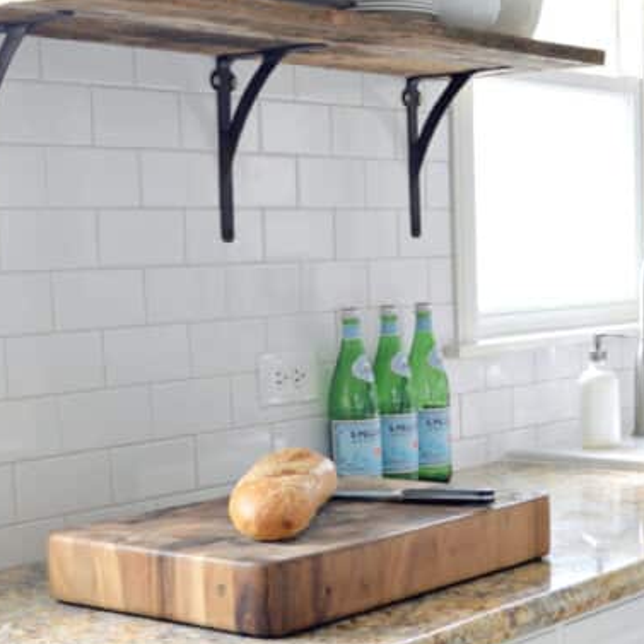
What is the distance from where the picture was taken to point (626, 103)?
356cm

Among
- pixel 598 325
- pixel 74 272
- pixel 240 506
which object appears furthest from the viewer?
pixel 598 325

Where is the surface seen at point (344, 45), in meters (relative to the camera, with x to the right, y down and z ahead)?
(0.03, -0.42, 2.30)

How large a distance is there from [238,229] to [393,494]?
1.99ft

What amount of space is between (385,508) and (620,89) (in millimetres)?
1827

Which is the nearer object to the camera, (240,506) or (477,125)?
(240,506)

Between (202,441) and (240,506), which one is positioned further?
(202,441)

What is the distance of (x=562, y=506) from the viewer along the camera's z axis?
2467 millimetres

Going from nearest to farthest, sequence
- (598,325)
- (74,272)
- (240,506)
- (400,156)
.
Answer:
(240,506) < (74,272) < (400,156) < (598,325)

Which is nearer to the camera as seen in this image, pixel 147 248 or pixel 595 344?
pixel 147 248

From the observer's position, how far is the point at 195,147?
2411 millimetres

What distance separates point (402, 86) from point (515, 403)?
687mm

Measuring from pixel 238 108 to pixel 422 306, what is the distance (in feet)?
1.66

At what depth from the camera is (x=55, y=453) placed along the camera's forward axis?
7.24 feet

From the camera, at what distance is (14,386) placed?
2156 mm

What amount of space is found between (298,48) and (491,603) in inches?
35.7

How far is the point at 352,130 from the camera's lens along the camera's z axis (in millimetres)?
2703

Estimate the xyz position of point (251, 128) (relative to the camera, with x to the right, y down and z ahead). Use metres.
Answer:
(-0.11, -0.31, 2.50)

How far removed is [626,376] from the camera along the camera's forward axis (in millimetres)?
3374

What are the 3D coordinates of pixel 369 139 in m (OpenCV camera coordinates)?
(0.09, -0.33, 2.74)

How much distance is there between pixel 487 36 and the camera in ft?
7.93

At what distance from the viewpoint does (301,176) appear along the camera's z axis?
260cm

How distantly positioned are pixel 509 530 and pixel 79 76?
900mm
